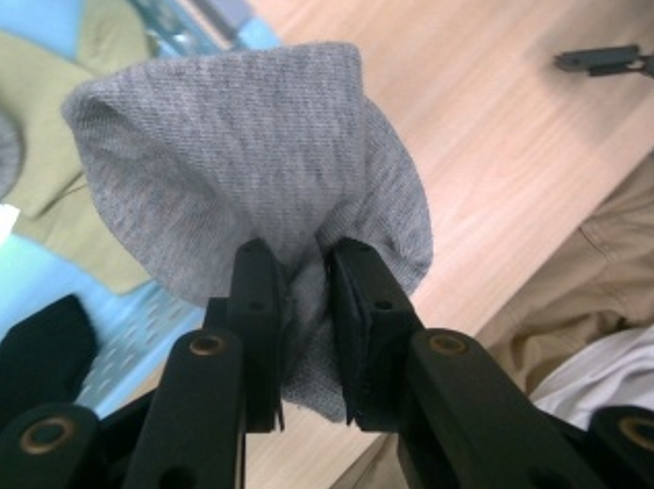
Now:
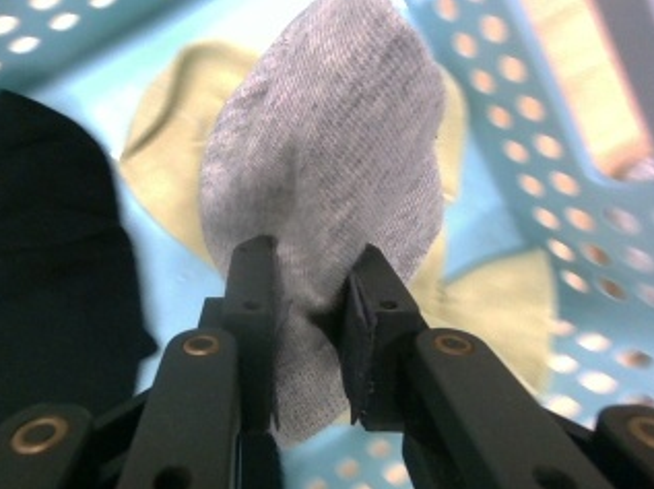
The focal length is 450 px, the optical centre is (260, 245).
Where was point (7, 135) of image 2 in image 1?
out of view
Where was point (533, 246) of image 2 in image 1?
hidden
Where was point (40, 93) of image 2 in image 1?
out of view
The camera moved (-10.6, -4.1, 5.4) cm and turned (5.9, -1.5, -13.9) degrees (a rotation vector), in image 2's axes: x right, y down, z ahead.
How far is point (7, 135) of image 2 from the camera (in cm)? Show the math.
In image 1: out of view, so can't triangulate
Depth by eye ≈ 15.8 cm
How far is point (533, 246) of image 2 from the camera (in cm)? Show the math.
In image 1: hidden, so can't triangulate
Depth by eye ≈ 19.0 cm
